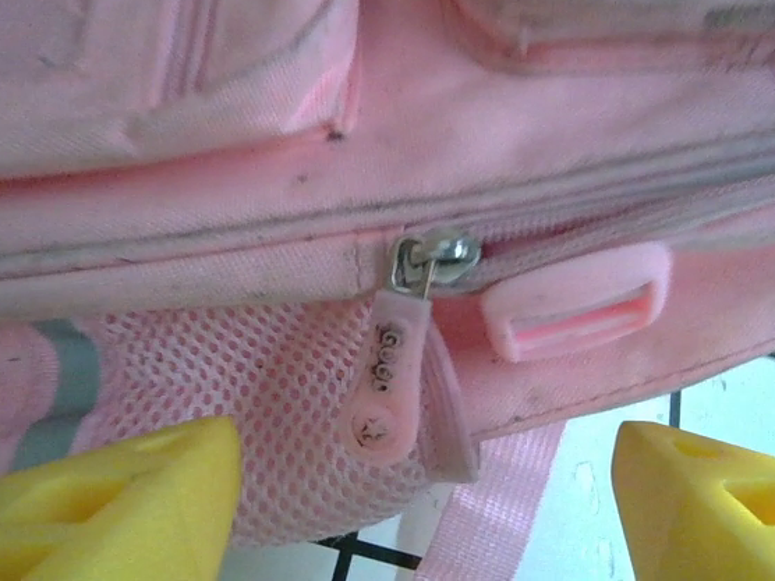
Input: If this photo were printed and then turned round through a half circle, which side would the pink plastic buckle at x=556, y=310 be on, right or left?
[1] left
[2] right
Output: [1]
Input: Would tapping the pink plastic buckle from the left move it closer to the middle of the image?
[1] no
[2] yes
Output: [1]
